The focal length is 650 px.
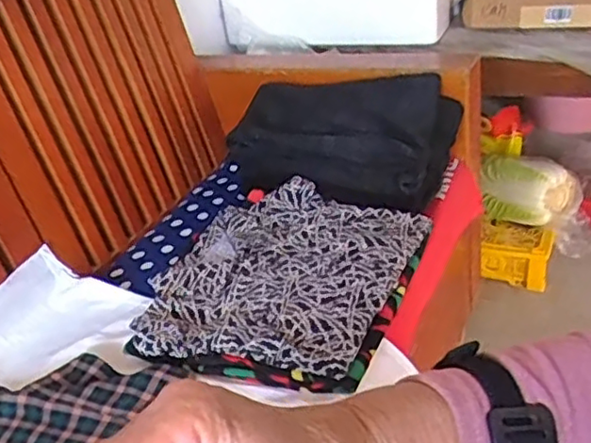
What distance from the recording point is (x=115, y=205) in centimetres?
106.6

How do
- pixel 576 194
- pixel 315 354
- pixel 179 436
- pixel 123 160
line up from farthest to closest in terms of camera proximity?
1. pixel 576 194
2. pixel 123 160
3. pixel 315 354
4. pixel 179 436

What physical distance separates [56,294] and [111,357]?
0.168 metres

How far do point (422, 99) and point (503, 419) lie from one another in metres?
0.786

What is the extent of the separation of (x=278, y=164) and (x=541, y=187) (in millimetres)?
634

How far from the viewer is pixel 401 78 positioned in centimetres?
107.6

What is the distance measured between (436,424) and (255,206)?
756 millimetres

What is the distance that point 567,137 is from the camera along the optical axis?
72.12 inches

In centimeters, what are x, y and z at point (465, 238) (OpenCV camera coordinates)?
(30.9, 3.2, 117.2)

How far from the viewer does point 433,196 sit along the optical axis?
0.982 m

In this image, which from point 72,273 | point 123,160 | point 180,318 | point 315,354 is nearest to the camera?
point 315,354

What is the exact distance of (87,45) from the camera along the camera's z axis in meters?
1.034

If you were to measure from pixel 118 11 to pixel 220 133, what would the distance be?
11.97 inches

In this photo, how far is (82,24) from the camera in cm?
102.8

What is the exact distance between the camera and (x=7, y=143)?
35.19 inches

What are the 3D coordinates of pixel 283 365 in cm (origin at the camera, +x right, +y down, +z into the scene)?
(-1.4, 16.1, 72.5)

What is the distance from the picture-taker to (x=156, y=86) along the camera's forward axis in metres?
1.148

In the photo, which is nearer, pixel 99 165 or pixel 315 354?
pixel 315 354

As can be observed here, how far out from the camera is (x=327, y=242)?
34.92 inches

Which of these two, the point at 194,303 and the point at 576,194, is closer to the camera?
the point at 194,303

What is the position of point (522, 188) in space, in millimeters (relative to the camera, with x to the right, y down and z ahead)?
(489, -72, 1384)

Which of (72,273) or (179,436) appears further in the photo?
(72,273)

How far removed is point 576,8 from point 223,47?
79.0 centimetres
